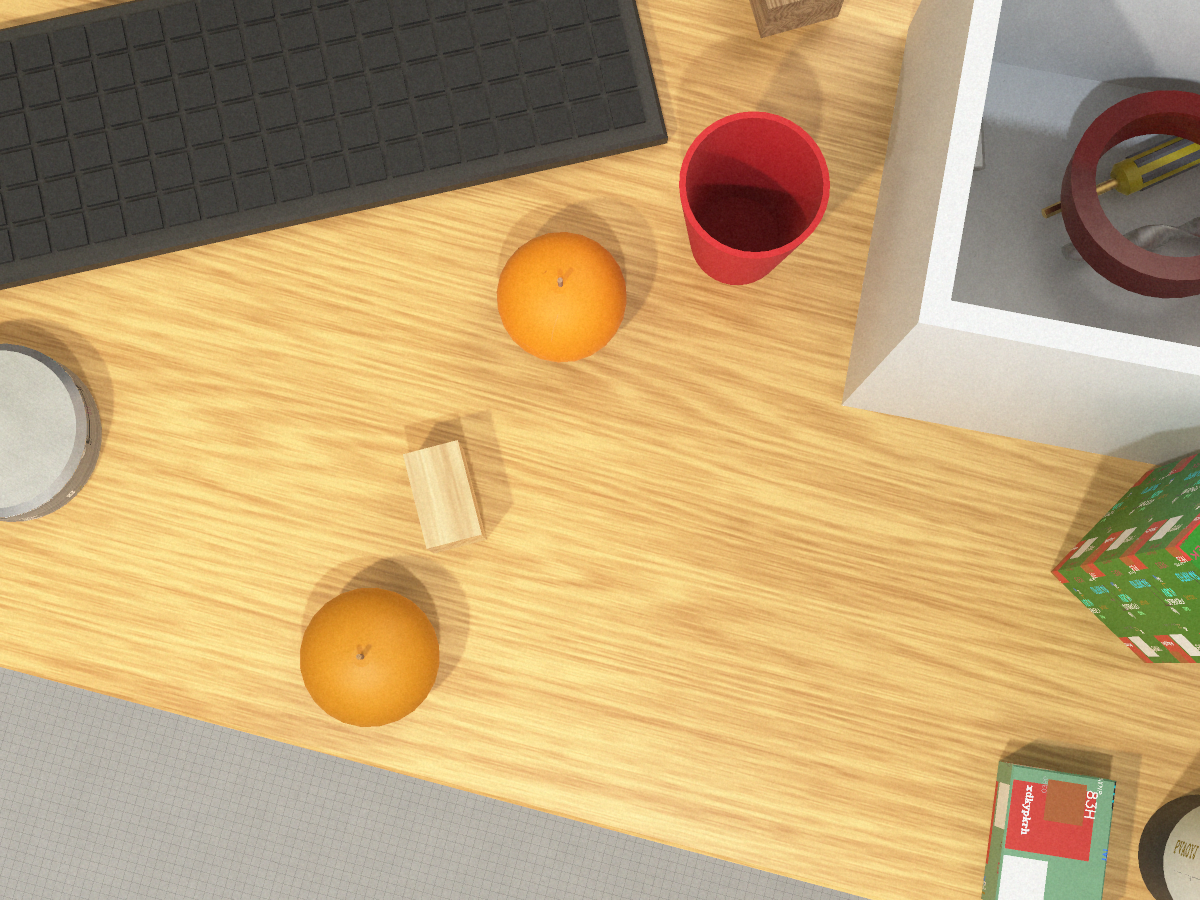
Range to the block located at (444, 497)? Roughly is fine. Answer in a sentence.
That's 862 millimetres.

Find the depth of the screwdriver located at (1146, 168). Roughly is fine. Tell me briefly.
Somewhere near 898 millimetres.

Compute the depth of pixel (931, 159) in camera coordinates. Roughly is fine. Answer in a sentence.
Pixel (931, 159) sits about 738 millimetres away.

